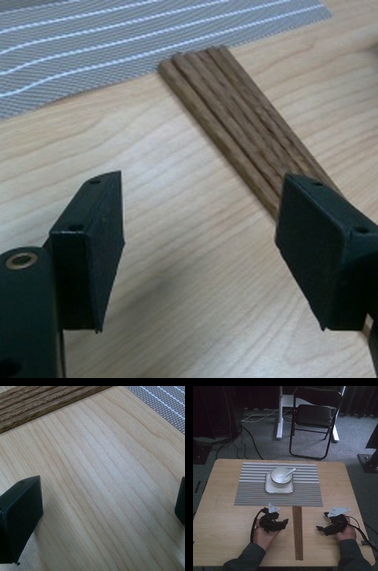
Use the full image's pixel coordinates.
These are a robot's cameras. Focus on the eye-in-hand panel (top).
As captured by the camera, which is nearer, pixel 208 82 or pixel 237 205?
pixel 237 205

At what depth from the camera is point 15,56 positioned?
6.33 inches

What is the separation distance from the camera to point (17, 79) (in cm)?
15.5

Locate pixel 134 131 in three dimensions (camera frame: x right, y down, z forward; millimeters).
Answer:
(-26, -27, 161)

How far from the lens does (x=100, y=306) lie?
7.8cm

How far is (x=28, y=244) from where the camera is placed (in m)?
0.125

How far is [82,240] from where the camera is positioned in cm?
7.1

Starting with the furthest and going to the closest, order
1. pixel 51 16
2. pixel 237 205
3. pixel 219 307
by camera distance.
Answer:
pixel 51 16 → pixel 237 205 → pixel 219 307

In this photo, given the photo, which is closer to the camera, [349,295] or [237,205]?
[349,295]

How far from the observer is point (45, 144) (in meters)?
0.145

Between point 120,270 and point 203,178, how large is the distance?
5.7 centimetres

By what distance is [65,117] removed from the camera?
15.4cm

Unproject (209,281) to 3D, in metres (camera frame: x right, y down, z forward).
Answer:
(0.008, 0.037, 0.139)

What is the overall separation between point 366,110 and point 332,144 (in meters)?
0.041

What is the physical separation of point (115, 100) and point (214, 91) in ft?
0.170

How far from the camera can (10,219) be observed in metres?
0.127

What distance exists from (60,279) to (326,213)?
2.44 inches
